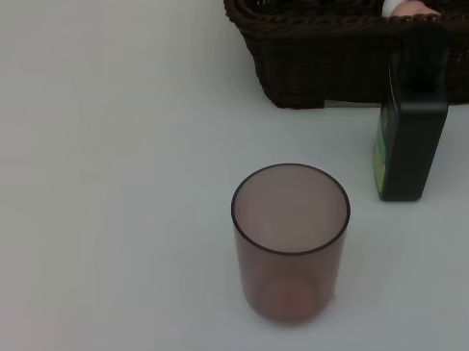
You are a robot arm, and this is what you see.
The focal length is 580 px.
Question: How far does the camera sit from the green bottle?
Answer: approximately 40.5 cm

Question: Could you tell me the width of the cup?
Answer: approximately 6.6 cm

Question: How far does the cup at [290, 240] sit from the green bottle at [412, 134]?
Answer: approximately 11.3 cm

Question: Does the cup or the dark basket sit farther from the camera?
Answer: the dark basket

